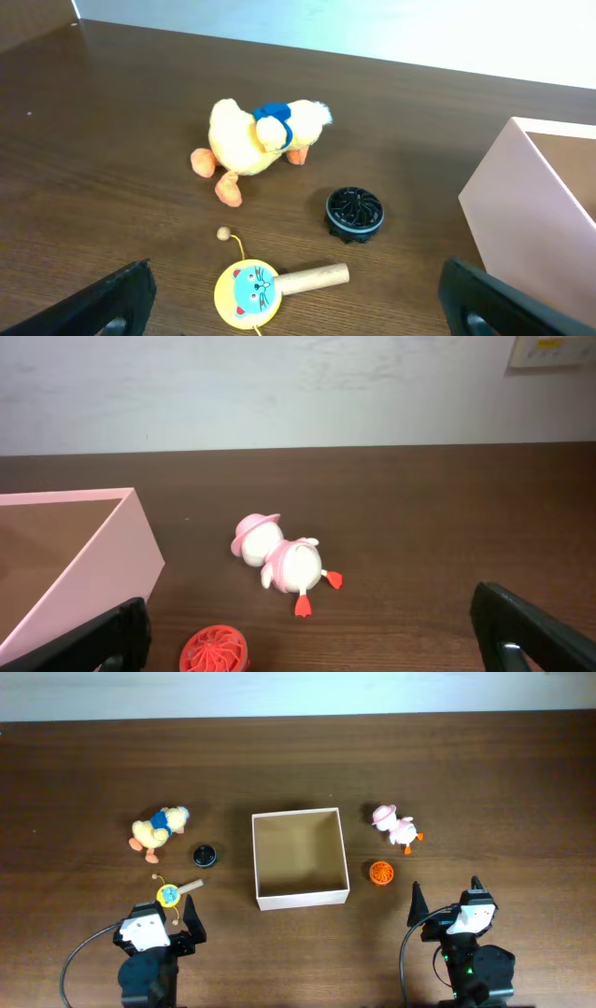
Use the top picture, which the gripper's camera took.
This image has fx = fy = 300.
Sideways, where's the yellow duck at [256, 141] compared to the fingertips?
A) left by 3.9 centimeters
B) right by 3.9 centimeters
A
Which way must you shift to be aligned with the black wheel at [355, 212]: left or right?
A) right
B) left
A
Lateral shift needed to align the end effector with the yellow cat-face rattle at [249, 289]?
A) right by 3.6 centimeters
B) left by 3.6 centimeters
B
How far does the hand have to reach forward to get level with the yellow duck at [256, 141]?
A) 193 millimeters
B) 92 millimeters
A
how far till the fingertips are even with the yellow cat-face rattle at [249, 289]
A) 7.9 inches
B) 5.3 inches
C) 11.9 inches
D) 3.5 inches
D
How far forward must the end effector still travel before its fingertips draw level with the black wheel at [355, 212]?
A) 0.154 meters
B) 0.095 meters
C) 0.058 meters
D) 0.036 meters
A
